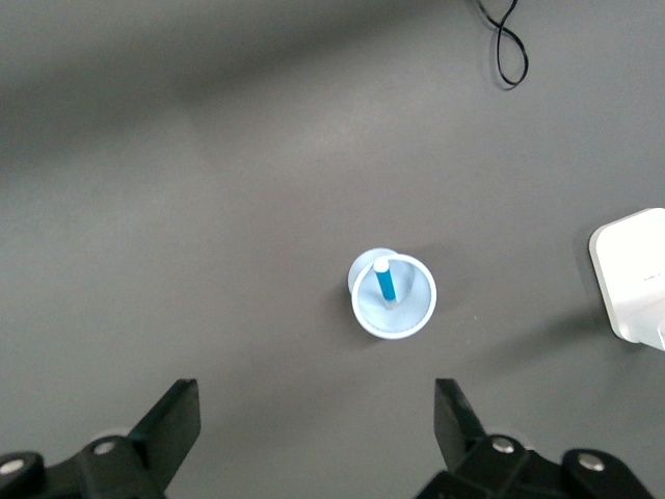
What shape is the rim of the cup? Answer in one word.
Round
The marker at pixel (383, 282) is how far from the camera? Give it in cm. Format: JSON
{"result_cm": 43.3}
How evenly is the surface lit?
The lighting is uneven, with a darker shadowed area toward the upper left.
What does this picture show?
A white cup holding a blue and white pen-like object stands on a plain grey surface, with black gripper fingers at the bottom, a white object at the right edge and a black cable at the top.
